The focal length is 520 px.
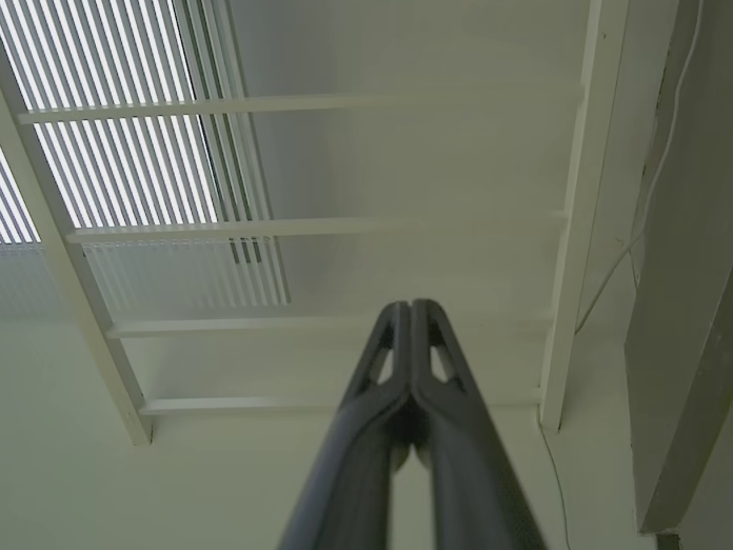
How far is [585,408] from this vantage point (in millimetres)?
1004

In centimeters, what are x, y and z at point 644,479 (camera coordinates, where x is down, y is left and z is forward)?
(38.5, -52.1, 92.4)

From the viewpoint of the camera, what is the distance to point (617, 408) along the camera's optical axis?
3.284 feet

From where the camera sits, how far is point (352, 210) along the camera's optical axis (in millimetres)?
1052

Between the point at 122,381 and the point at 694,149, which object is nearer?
the point at 694,149

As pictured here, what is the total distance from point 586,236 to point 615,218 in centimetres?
25.0

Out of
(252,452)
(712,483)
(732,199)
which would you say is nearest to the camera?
(732,199)

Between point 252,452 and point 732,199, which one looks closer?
point 732,199

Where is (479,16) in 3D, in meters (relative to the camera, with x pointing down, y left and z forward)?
(-0.420, -0.185, 0.817)

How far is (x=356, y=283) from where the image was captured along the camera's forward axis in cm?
111.2

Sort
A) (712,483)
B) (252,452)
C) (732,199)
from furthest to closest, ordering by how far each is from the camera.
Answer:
(252,452)
(712,483)
(732,199)

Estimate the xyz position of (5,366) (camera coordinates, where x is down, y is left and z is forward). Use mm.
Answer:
(211, 832, 1207)

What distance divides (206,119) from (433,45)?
1.279ft

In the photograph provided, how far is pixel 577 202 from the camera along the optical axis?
0.751 metres

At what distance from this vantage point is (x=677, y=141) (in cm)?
77.4

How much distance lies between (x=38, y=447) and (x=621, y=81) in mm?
1373

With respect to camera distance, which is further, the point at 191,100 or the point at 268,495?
the point at 268,495

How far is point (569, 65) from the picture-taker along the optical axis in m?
0.840

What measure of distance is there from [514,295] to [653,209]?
331 millimetres

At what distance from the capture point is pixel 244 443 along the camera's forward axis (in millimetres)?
1074

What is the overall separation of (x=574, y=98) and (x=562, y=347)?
1.426 ft

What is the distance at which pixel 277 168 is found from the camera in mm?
1010

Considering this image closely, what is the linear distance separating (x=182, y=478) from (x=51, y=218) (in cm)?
57.5
